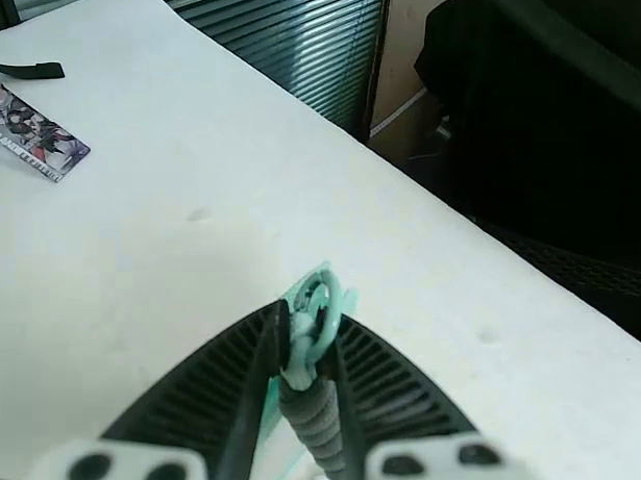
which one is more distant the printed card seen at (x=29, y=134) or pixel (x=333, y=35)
Pixel (x=333, y=35).
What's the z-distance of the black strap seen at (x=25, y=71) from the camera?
50.6 cm.
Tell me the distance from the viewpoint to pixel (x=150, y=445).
8.2 cm.
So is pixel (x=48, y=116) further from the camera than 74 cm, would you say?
No.
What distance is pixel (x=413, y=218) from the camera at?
46.5 cm.
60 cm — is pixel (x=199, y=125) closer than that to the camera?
Yes.
